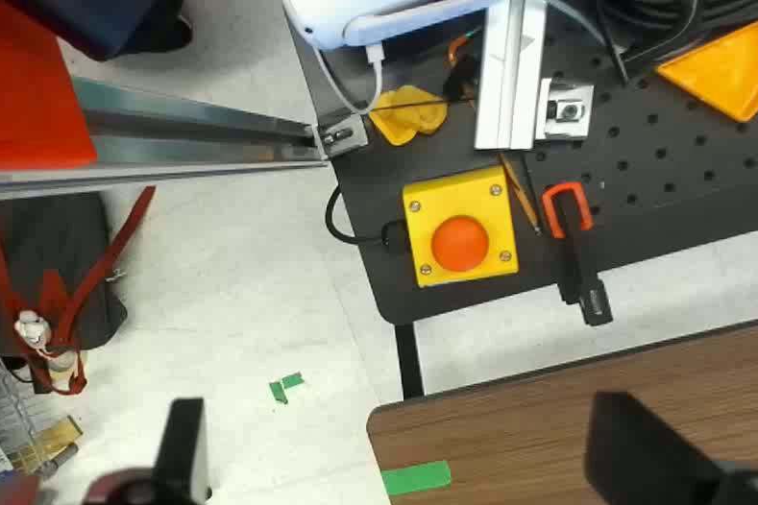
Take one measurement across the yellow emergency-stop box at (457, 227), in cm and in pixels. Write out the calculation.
True span ≈ 7.4 cm
Edges: (409, 236), (511, 218)
Apparent span = √((511 - 409)² + (236 - 218)²) = 104 px
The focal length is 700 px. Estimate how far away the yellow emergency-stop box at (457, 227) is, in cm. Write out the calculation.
Distance from the camera = focal length × true span / apparent span = 700 × 7.4 / 104 = 49.8 cm
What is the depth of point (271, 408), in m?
1.47
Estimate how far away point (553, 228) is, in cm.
53.8
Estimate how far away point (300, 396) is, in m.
1.45
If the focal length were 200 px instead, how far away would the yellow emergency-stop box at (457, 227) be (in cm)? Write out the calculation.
Distance from the camera = focal length × true span / apparent span = 200 × 7.4 / 104 = 14.2 cm
